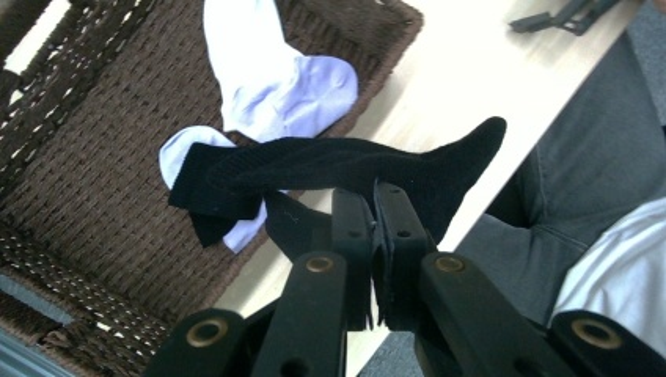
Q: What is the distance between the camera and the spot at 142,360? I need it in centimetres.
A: It's roughly 30.1 centimetres from the lens.
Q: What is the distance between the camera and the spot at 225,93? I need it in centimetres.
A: It's roughly 36.3 centimetres from the lens.
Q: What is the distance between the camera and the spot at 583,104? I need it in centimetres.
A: It's roughly 47.3 centimetres from the lens.
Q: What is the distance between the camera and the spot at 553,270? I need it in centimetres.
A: It's roughly 49.5 centimetres from the lens.
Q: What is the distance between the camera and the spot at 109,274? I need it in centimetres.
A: It's roughly 36.8 centimetres from the lens.
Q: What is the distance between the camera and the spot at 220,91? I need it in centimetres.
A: It's roughly 37.0 centimetres from the lens.
